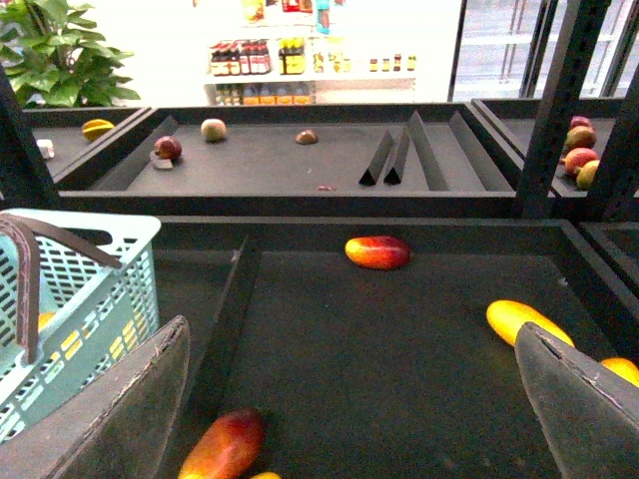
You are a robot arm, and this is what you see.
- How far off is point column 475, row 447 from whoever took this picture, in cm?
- ~49.0 centimetres
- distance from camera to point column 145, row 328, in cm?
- ~54.1 centimetres
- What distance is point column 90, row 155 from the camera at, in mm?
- ~1123 millimetres
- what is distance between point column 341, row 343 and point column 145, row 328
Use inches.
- ~11.5 inches
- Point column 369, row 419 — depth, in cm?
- ~52.5 centimetres
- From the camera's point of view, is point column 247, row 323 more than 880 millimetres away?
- no
